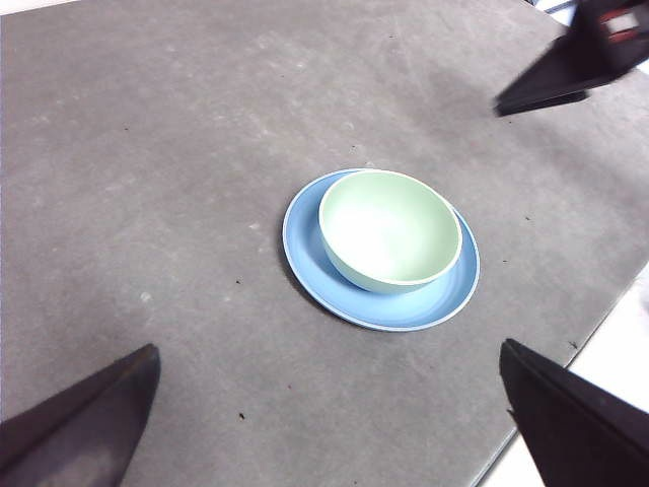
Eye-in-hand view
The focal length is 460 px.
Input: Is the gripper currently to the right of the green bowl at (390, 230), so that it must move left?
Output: no
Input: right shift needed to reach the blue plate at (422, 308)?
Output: yes
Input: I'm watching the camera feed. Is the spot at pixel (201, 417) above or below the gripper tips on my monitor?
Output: The spot at pixel (201, 417) appears below the gripper tips in the photo.
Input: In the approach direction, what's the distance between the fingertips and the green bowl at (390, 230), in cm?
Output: 37.4 centimetres along the approach axis.
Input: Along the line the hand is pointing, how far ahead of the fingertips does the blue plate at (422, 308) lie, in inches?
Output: It's 11.3 inches.
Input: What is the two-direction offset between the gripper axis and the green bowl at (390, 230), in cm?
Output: In the end effector's frame, pointing the fingers straight at the green bowl at (390, 230) calls for a shift of 6.3 centimetres right and 9.2 centimetres down.
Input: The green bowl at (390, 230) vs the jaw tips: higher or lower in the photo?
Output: The green bowl at (390, 230) is higher in the photo.
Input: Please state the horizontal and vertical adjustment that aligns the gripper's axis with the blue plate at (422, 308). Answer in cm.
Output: It's 8.5 centimetres right and 14.2 centimetres down in the gripper's frame.
